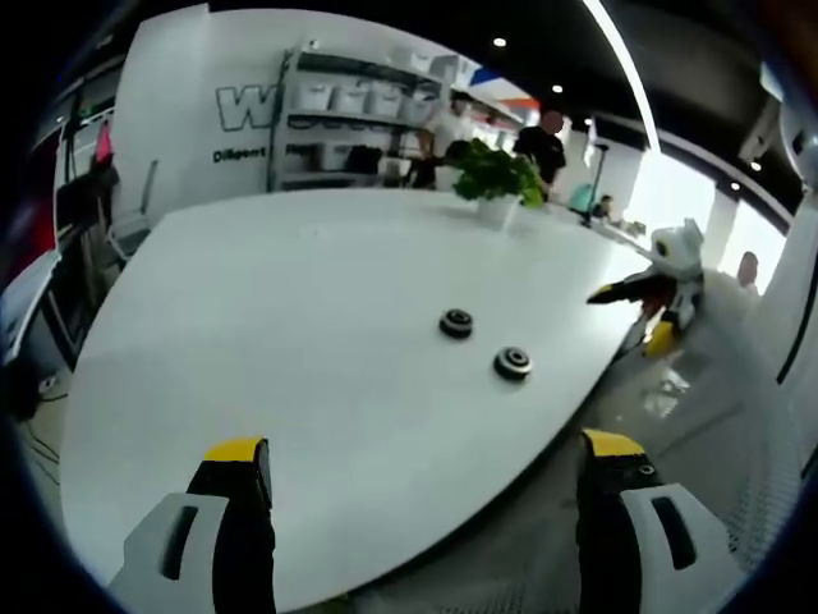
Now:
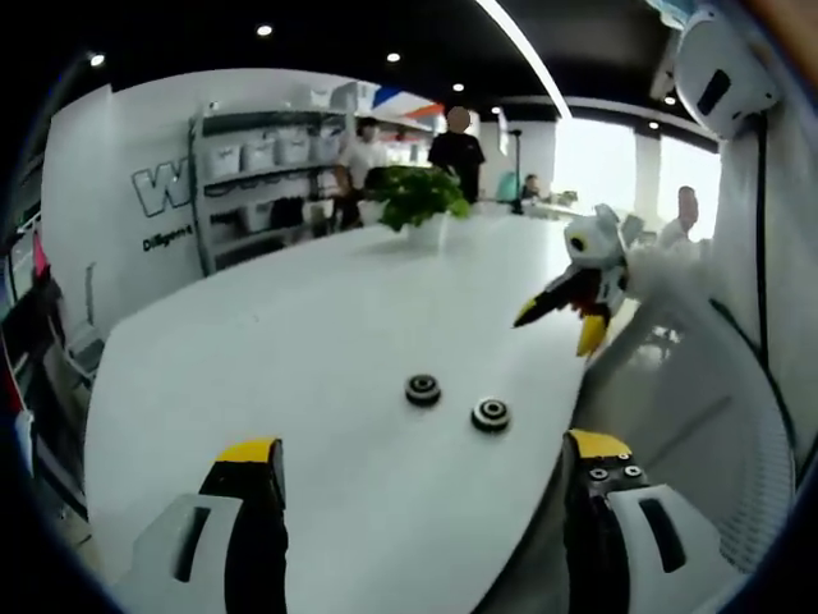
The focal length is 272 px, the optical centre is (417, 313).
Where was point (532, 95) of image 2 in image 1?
[626, 118]
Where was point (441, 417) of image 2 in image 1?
[468, 352]
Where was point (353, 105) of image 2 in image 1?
[451, 77]
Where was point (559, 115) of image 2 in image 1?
[648, 146]
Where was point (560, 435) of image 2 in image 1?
[573, 405]
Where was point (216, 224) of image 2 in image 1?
[291, 153]
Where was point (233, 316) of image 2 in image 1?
[293, 227]
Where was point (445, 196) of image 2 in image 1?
[521, 180]
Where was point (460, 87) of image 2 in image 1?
[559, 89]
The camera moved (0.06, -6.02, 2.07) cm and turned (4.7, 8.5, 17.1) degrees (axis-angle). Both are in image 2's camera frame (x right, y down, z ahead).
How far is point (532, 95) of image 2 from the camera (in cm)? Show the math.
Same point in image 1: (626, 118)
Lens distortion: too large to triangulate
Estimated depth ≈ 304.1 cm
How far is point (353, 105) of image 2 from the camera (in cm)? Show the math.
Same point in image 1: (451, 77)
Lens distortion: too large to triangulate
Estimated depth ≈ 200.6 cm
